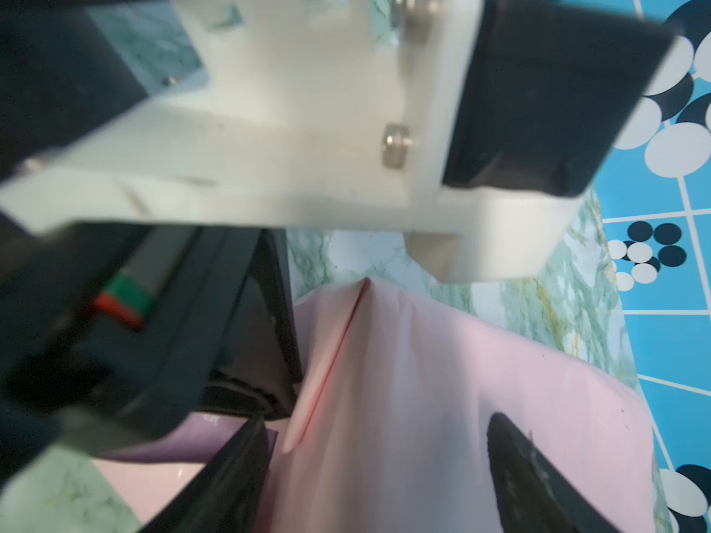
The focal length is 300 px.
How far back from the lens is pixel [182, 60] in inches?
5.7 in.
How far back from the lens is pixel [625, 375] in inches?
13.0 in.
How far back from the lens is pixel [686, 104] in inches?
11.6 in.
